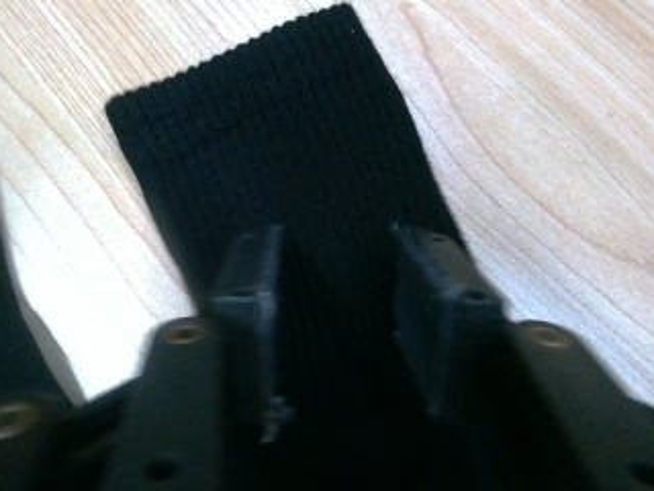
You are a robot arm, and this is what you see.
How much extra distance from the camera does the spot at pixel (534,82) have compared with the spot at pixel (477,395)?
Around 5.1 cm
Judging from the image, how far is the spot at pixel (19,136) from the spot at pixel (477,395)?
Around 12.8 cm
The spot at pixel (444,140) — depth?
Around 12.3 cm
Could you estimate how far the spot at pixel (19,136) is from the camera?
Around 11.5 cm
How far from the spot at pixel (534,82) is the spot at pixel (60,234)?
Around 13.5 cm
